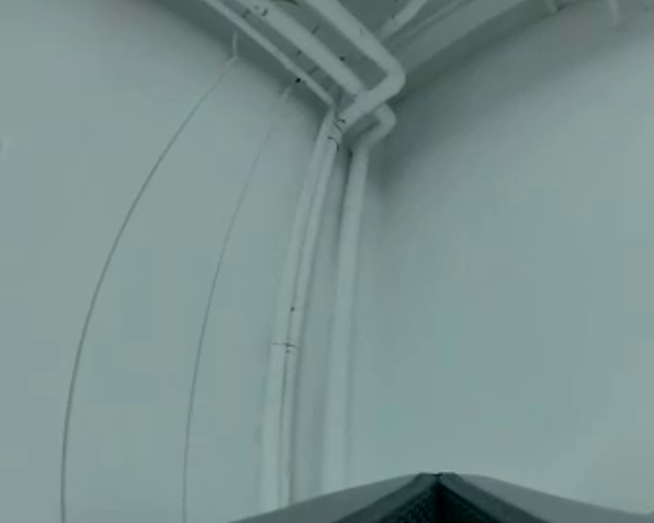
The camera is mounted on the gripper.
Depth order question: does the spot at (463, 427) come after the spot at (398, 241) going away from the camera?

No.

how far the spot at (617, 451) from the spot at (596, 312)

~38.6 centimetres.

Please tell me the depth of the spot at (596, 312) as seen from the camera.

~56.7 centimetres.

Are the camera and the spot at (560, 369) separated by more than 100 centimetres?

No.

